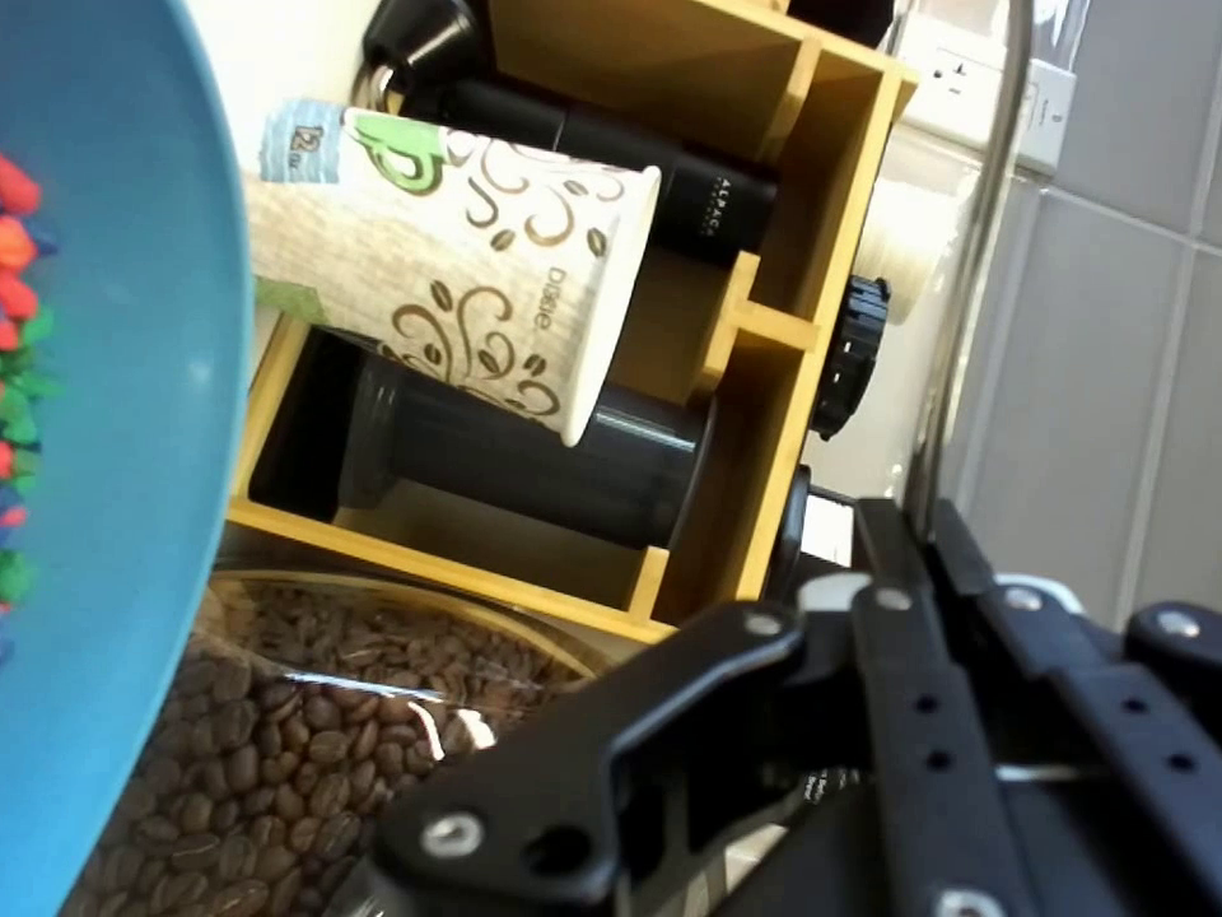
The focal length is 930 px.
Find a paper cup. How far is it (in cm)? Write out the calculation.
Pixel: (448, 243)
Edges: (401, 362), (469, 134)
Span in the image = √((469 − 401)² + (362 − 134)²) = 238 px
Physical span ≈ 6.6 cm
Distance = focal length × physical span ÷ span in the image = 930 × 6.6 ÷ 238 = 25.8 cm
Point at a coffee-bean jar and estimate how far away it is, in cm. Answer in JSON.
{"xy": [351, 676], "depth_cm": 23.2}
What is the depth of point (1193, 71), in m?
0.582
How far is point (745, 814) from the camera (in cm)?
11.9
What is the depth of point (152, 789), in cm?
21.4
